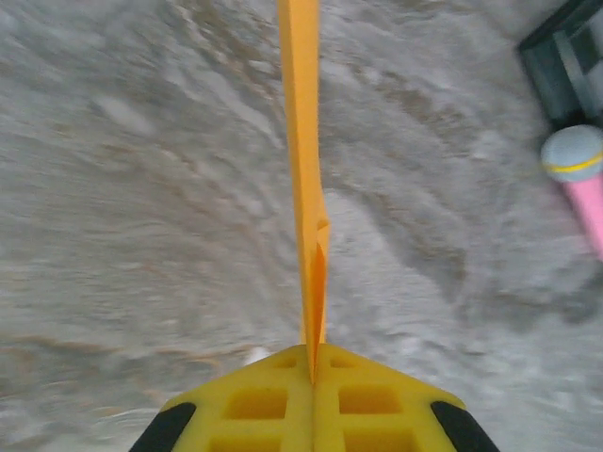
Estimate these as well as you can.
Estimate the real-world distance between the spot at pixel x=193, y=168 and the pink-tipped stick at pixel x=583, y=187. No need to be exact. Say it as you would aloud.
thirty-nine centimetres
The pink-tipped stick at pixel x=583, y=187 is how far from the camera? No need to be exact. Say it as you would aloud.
thirty-eight centimetres
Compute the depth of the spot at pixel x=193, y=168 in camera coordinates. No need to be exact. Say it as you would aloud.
twenty-four centimetres
